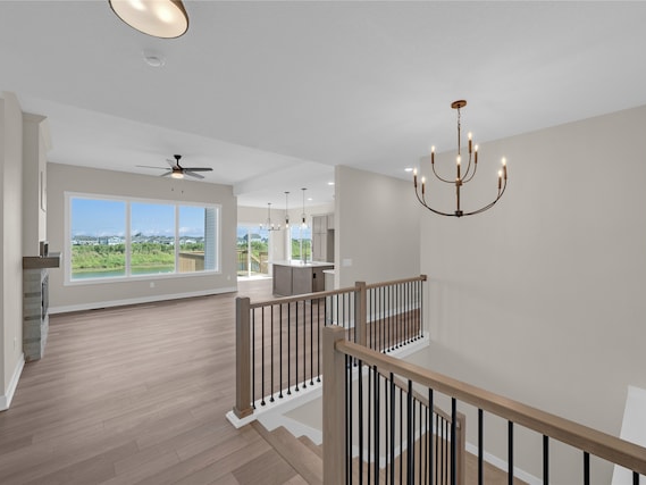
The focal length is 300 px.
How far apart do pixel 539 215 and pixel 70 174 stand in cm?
757

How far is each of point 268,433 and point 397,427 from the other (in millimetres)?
2475

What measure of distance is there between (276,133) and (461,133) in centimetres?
208

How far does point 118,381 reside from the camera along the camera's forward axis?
2985mm

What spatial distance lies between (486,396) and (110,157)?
20.1ft

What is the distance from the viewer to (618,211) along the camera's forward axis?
2999mm

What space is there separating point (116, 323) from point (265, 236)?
758cm

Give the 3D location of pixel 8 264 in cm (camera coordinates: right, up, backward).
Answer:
(-282, -19, -261)

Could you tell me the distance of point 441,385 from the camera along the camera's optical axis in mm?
1157

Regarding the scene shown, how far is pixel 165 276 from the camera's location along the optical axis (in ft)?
22.2

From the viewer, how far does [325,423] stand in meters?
1.67

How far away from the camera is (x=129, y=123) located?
3569 millimetres

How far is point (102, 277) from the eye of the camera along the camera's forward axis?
5.99 m

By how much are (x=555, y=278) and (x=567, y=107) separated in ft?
5.69

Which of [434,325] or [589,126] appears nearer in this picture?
[589,126]

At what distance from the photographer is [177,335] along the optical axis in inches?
172

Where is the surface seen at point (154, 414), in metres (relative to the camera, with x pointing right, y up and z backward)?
(-1.40, -1.42, -2.46)

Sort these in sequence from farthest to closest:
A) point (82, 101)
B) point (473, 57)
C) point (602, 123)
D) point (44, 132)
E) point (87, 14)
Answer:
point (44, 132) > point (602, 123) > point (82, 101) > point (473, 57) > point (87, 14)

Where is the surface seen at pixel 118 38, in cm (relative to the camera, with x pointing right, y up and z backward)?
(-122, 121, -176)

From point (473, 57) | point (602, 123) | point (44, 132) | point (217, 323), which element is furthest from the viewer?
point (217, 323)

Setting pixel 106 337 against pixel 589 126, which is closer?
pixel 589 126

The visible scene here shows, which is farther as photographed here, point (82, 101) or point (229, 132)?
point (229, 132)

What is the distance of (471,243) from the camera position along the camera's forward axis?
4.01 metres
